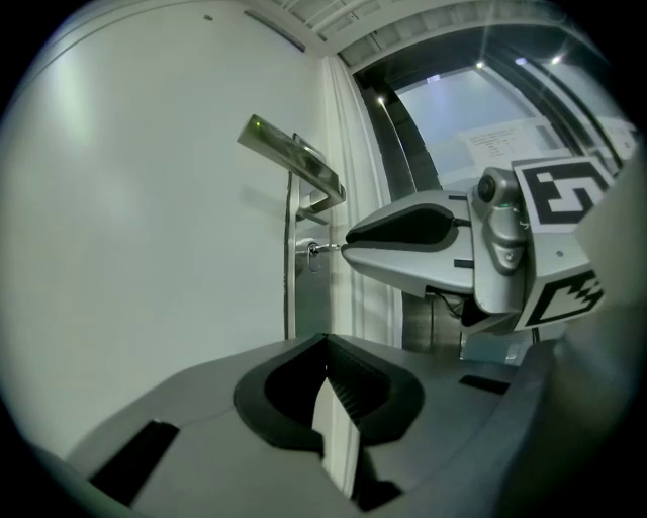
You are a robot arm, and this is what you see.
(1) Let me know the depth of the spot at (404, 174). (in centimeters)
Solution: about 48.1 centimeters
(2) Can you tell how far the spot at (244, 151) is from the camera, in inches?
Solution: about 5.6 inches
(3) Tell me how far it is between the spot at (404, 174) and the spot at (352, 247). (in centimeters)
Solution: about 54.7 centimeters
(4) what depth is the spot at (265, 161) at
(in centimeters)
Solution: about 16.3 centimeters
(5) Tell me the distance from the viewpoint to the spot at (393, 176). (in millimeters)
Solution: about 488 millimeters
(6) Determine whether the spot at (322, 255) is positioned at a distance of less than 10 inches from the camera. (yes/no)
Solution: yes
